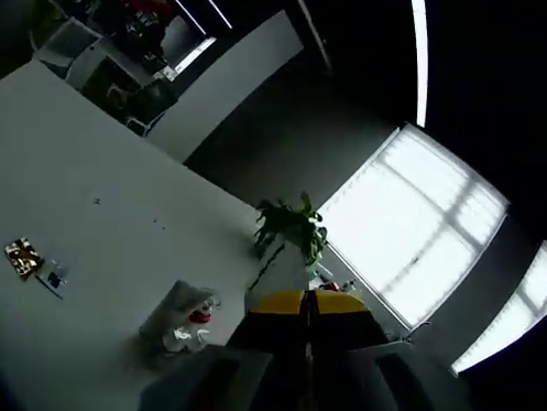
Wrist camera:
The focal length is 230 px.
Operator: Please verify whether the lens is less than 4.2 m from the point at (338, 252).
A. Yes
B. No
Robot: A
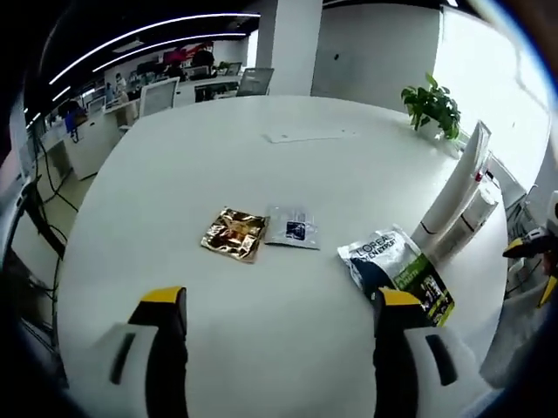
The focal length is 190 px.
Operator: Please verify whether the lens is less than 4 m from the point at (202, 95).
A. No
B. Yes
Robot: B
